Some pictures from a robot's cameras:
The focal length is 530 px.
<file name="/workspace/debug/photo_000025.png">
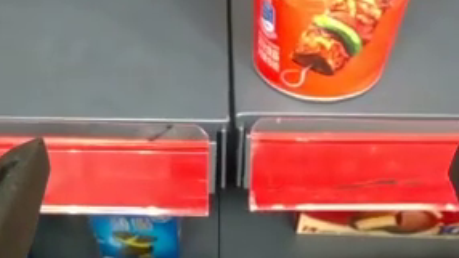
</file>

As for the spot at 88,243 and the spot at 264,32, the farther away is the spot at 88,243.
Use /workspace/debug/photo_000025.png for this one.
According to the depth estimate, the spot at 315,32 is 22.1 cm from the camera.
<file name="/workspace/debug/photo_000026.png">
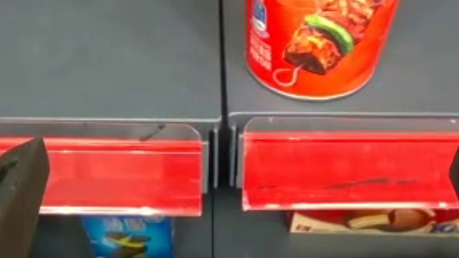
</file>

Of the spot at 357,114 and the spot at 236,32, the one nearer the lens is the spot at 357,114.
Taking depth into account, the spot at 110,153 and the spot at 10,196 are 14.0 cm apart.
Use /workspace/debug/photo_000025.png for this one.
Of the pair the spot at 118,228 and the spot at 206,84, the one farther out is the spot at 118,228.
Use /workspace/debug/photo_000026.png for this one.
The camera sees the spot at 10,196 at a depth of 9.9 cm.
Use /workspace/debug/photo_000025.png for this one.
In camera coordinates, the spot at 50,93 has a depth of 25.3 cm.
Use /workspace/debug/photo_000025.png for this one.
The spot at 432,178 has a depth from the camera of 24.5 cm.
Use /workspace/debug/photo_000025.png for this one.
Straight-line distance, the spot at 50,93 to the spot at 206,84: 7.5 cm.
